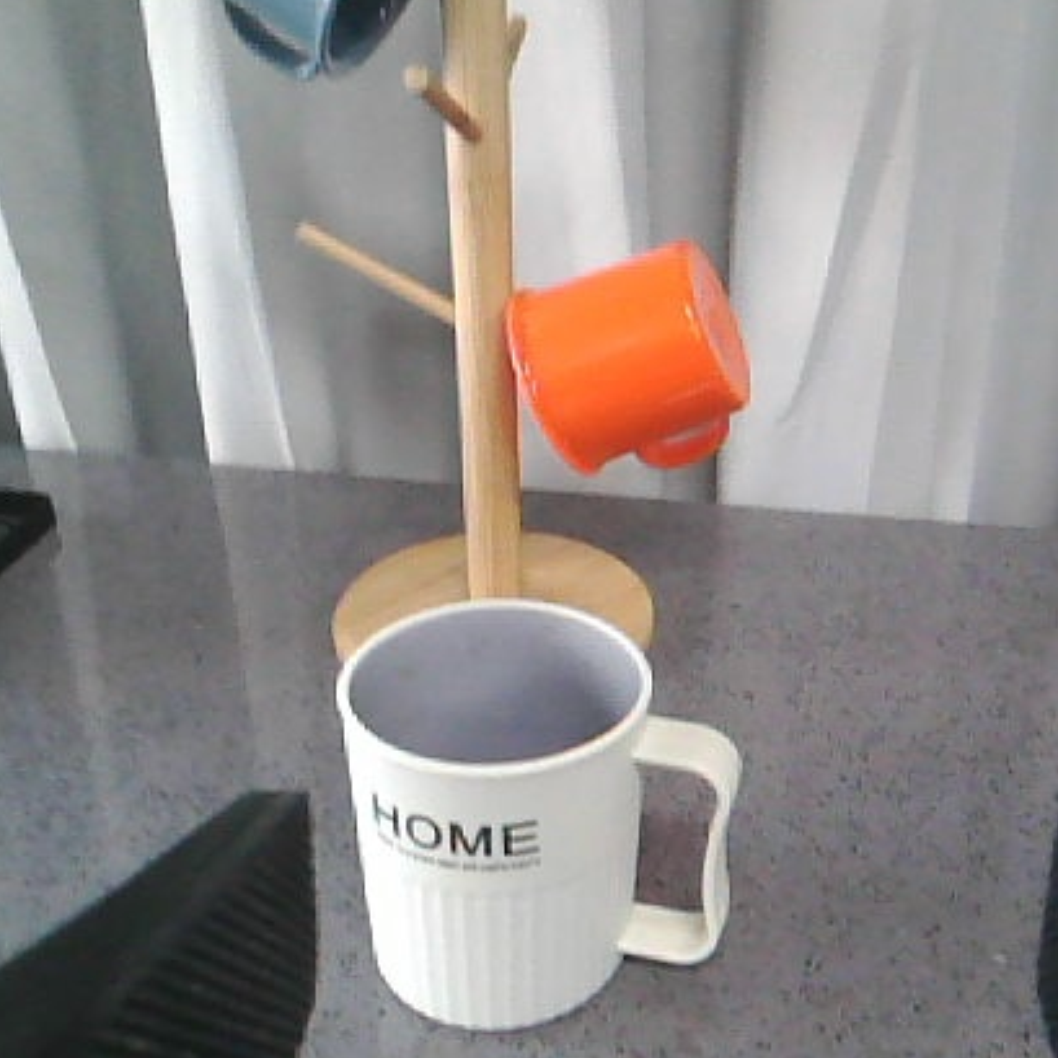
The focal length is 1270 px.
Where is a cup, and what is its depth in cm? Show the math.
Pixel: (500, 730)
Endpoints: (519, 602), (577, 1003)
Size in the image = sqrt((577 - 519)^2 + (1003 - 602)^2) = 405 px
Physical size: about 11.6 cm
Distance = focal length * physical size / size in the image = 1270 * 11.6 / 405 = 36.4 cm
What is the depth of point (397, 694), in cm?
36.6
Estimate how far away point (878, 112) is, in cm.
53.5
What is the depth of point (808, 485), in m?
0.639
